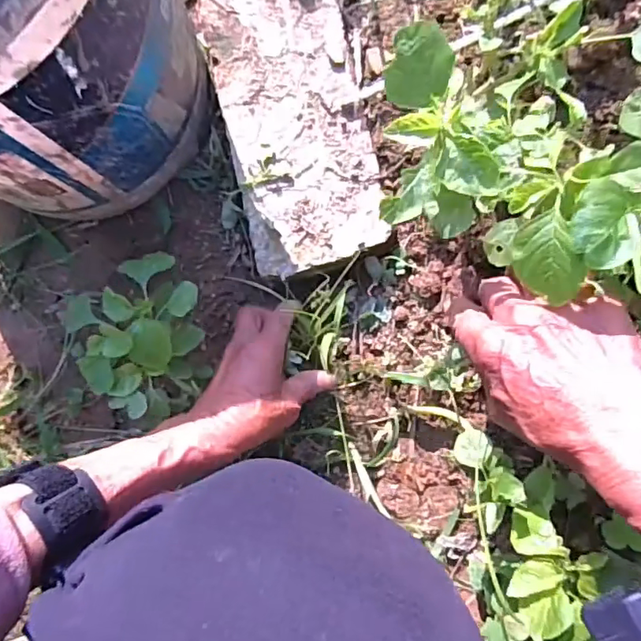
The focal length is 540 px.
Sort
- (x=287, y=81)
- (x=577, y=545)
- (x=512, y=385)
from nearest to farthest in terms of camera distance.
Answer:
(x=512, y=385), (x=577, y=545), (x=287, y=81)

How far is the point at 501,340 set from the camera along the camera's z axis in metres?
0.268

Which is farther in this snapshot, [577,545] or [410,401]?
[410,401]

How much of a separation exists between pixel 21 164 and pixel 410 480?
374 mm

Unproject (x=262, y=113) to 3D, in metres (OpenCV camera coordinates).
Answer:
(-0.047, -0.166, 0.450)

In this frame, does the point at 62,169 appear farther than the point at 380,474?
No

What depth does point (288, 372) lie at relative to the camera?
1.386 ft

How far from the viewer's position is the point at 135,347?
1.180ft

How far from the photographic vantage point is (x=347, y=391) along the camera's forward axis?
475mm

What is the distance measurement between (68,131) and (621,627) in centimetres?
40.4

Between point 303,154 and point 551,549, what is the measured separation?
1.087 ft

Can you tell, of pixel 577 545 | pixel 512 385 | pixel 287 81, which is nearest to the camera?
pixel 512 385

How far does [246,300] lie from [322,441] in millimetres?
141

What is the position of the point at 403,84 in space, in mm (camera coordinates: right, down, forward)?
(38, -106, 253)

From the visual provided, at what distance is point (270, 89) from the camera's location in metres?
0.450

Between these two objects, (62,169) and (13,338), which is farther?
(13,338)

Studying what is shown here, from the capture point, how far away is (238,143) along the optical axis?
1.483ft

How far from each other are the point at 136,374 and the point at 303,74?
0.888ft

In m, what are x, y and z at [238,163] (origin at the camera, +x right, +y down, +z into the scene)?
(-0.067, -0.127, 0.451)

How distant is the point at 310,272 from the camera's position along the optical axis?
439 millimetres

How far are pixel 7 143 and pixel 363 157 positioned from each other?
0.801 feet

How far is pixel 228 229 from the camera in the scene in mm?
481

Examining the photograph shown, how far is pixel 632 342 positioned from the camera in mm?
253
